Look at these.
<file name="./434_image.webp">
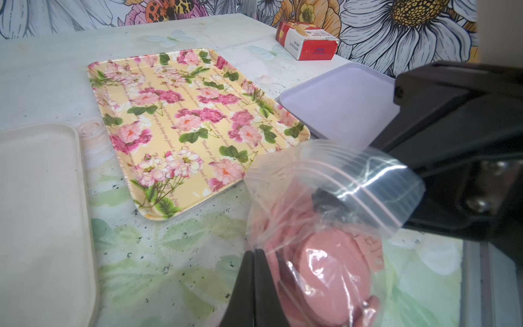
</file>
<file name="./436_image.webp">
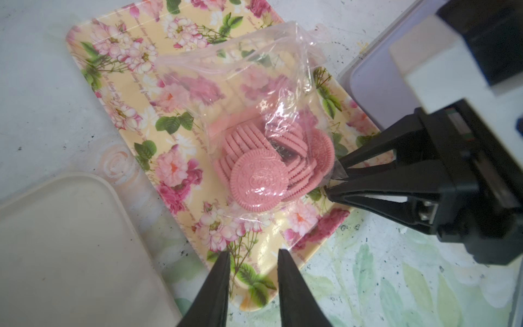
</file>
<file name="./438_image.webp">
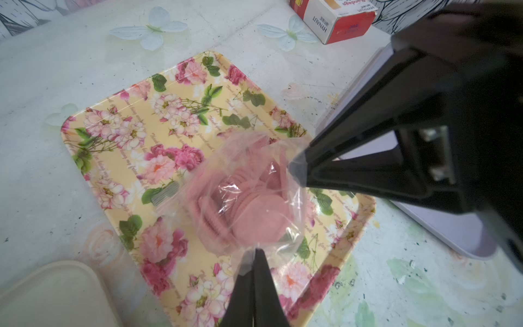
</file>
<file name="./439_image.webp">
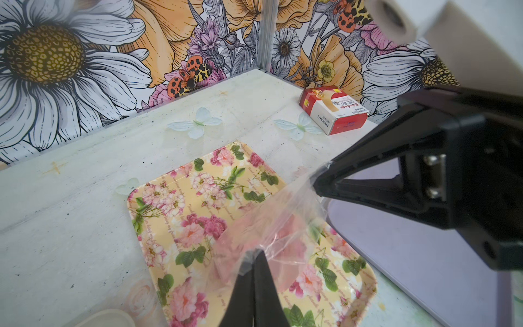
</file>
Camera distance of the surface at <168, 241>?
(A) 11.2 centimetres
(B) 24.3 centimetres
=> B
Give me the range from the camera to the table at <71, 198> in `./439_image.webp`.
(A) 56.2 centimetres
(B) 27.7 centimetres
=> B
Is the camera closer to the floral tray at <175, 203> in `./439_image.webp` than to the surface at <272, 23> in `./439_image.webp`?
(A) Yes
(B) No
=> A
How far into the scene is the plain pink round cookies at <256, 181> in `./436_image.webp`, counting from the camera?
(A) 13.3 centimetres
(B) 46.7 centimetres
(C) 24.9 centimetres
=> A
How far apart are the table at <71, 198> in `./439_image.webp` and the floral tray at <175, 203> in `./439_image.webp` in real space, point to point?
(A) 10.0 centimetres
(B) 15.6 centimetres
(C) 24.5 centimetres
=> B
